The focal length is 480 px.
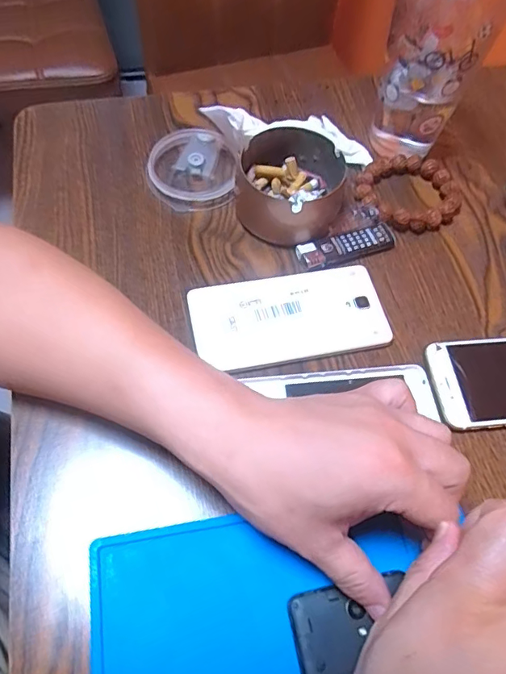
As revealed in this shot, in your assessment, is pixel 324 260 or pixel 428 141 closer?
pixel 324 260

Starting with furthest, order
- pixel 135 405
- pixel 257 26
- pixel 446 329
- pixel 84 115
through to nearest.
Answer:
pixel 257 26 → pixel 84 115 → pixel 446 329 → pixel 135 405

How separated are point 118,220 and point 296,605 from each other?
1.036ft

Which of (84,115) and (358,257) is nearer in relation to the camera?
(358,257)

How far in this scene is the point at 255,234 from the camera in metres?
0.41

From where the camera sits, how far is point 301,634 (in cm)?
25.8

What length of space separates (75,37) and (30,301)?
3.384 feet

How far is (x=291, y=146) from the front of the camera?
410 mm

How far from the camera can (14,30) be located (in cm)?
117.8

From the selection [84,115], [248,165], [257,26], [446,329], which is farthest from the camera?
[257,26]

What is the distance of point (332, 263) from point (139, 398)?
0.20 m

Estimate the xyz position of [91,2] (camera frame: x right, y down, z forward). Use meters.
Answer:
(-0.378, -0.781, 1.156)

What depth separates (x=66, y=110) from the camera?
46.6cm

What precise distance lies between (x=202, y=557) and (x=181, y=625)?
37 millimetres

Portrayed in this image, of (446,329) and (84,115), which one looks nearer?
(446,329)

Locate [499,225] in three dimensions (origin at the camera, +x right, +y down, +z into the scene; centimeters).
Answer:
(21.5, -9.7, 43.1)

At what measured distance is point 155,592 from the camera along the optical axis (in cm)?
27.3

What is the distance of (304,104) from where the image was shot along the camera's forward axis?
0.50 m

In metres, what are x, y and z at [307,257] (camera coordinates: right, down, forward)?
(0.044, -0.063, 0.390)

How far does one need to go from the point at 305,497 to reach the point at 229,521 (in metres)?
0.08

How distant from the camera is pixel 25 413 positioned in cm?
31.8

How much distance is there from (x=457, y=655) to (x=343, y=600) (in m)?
0.11

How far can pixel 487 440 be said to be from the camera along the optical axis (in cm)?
33.2
